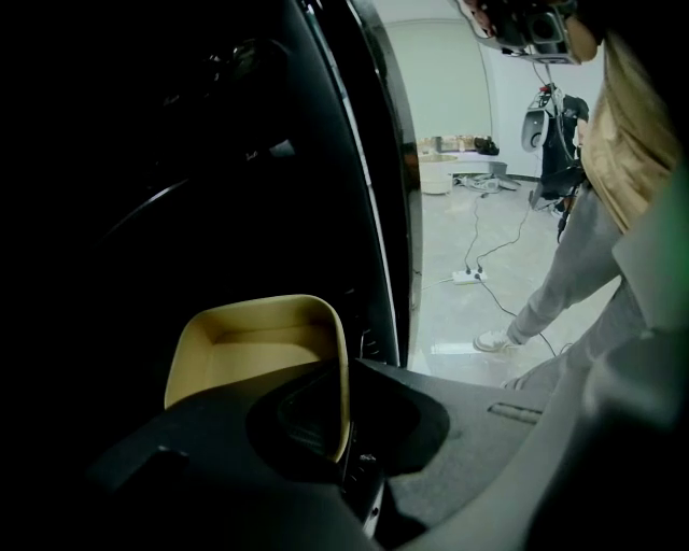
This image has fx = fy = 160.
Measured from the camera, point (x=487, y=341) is 60.0 centimeters away.
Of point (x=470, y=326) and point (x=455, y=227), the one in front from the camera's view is point (x=470, y=326).
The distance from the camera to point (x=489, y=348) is 57.6 centimeters.
